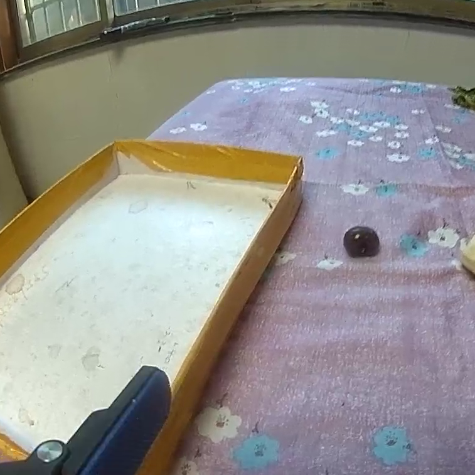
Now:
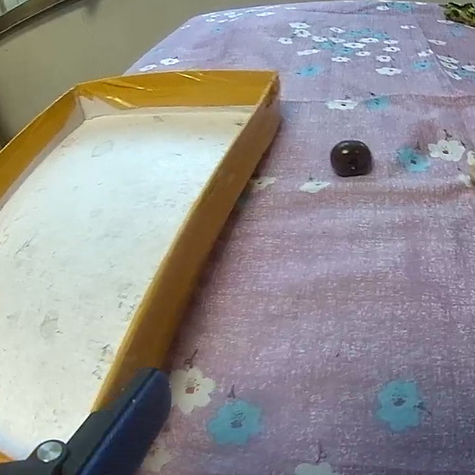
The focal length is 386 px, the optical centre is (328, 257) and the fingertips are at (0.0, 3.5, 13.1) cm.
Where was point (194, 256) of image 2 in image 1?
[230, 317]
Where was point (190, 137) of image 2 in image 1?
[220, 207]
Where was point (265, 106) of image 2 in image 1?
[290, 190]
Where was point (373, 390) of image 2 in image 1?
[371, 433]
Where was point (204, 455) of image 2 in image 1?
out of view
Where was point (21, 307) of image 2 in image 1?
[63, 339]
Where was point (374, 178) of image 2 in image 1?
[380, 261]
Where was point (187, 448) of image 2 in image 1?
[215, 470]
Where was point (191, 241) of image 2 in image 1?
[229, 304]
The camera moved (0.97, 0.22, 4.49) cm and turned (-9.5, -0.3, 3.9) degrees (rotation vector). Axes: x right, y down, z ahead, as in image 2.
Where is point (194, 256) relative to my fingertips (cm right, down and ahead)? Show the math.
Match in image 1: (230, 317)
Lens distortion: small
Without the rotation = (230, 317) rotated by (9.5, 0.3, -3.9) degrees = (236, 259)
Parallax in x = 236 − 194 = 42 px
Pixels from centre = 236 − 328 = -92 px
Depth = (focal length × move right − pixels from centre × move ahead) ÷ parallax = (386 × 0.97 − (-92) × 4.49) ÷ 42 = (374.42 − (-413.08)) ÷ 42 = 787.5 ÷ 42 = 18.8 cm
Right of the camera ≈ -6.8 cm
Down from the camera ≈ 0.0 cm
Offset = (right, down, depth) − fingertips = (-6.8, 0.0, 18.8) − (0.0, 3.5, 13.1) = (-6.8, -3.5, 5.7) cm
Would the fingertips close on that exact spot? no
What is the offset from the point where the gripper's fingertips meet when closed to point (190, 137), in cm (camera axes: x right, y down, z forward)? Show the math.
Match in image 1: (220, 207)
Lens distortion: too large to triangulate
Estimated depth ≈ 29.1 cm
Right of the camera ≈ -11.3 cm
Down from the camera ≈ -9.8 cm
Offset = (right, down, depth) − fingertips = (-11.3, -9.8, 29.1) − (0.0, 3.5, 13.1) = (-11.3, -13.3, 16.0) cm
Would the fingertips close on that exact spot? no
